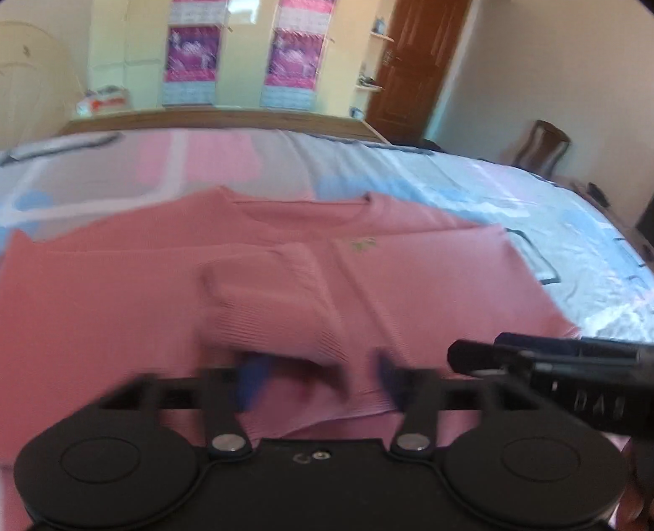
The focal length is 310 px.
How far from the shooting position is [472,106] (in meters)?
2.666

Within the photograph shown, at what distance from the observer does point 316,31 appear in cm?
183.5

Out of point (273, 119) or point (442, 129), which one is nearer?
point (273, 119)

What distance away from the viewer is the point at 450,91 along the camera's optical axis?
2.897 m

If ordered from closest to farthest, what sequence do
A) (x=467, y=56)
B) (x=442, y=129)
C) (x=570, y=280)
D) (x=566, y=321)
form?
(x=566, y=321) < (x=570, y=280) < (x=467, y=56) < (x=442, y=129)

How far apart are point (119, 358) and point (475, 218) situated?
397 mm

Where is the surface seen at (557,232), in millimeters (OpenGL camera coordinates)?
(395, 62, -428)

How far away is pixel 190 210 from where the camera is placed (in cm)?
24.9

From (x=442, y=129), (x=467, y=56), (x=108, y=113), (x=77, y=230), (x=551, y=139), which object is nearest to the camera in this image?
(x=77, y=230)

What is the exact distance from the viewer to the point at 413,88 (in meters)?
2.835

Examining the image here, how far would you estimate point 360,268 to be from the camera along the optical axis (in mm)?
235

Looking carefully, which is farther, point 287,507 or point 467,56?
point 467,56

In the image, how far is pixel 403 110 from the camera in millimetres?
2995

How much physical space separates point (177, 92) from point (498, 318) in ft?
7.871

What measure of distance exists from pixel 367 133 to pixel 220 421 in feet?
6.078

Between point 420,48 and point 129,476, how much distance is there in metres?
3.503

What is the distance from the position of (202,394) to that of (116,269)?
0.157 meters

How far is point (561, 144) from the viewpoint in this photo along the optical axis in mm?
1781

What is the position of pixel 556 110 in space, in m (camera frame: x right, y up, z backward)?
(1.858, 1.279, -1.779)

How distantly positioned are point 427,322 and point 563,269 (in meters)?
0.293

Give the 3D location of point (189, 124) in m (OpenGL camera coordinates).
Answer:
(-0.691, 0.722, -1.357)

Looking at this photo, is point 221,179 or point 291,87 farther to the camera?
point 291,87

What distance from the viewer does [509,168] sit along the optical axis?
0.612 m
